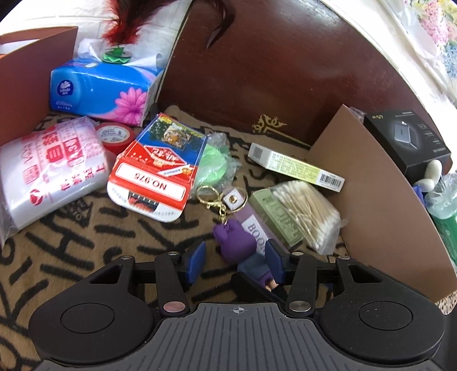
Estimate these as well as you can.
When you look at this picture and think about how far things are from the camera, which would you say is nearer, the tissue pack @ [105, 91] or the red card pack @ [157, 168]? Looks like the red card pack.
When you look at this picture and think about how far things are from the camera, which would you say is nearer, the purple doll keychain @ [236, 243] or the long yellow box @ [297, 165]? Looks like the purple doll keychain.
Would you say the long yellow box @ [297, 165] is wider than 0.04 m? no
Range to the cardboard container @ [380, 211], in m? Approximately 0.207 m.
